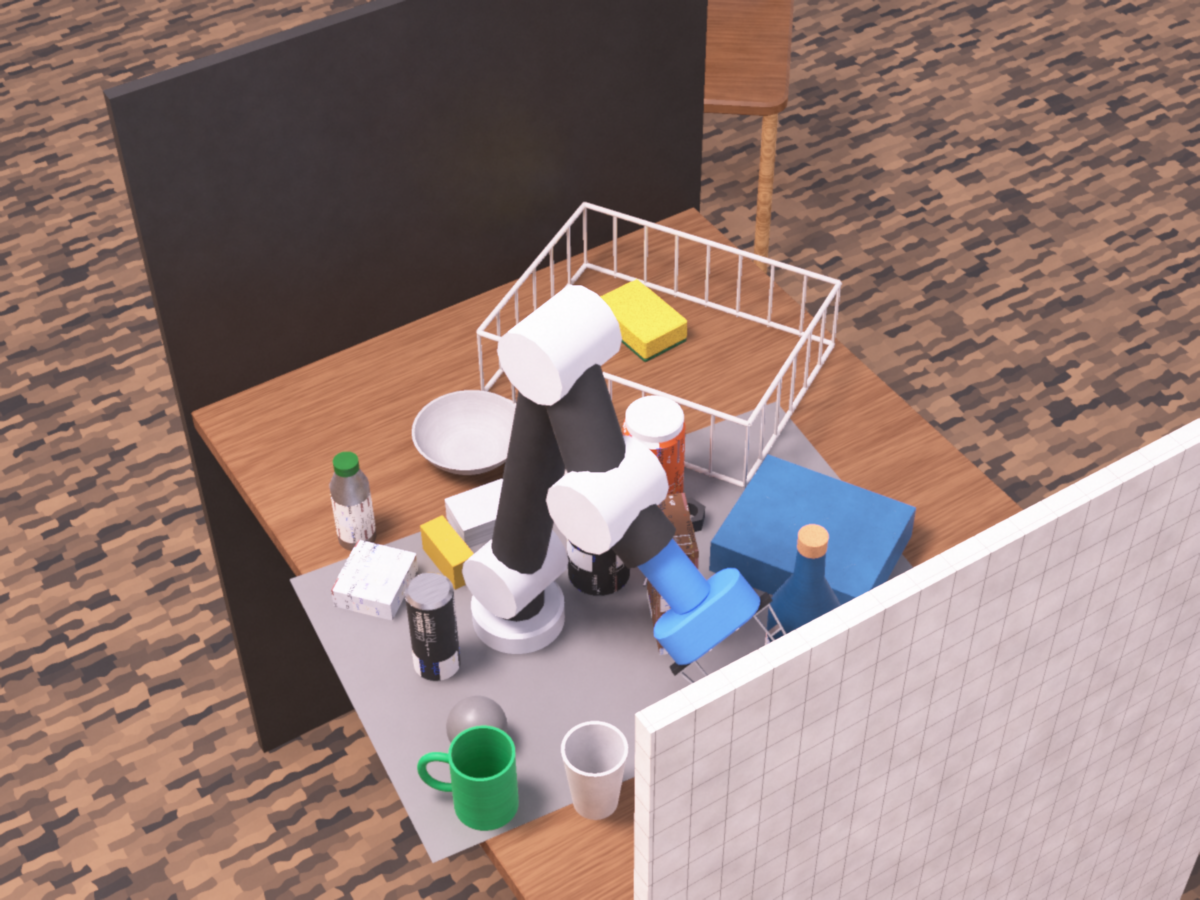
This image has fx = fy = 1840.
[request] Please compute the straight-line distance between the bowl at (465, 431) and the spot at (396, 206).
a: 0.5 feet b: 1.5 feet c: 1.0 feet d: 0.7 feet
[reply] c
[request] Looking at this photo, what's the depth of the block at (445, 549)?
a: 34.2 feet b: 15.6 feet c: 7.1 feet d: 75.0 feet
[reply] c
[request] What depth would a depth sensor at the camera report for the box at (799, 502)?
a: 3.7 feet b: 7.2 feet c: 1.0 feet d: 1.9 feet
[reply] b
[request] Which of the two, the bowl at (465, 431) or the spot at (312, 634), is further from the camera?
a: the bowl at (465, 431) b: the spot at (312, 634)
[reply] b
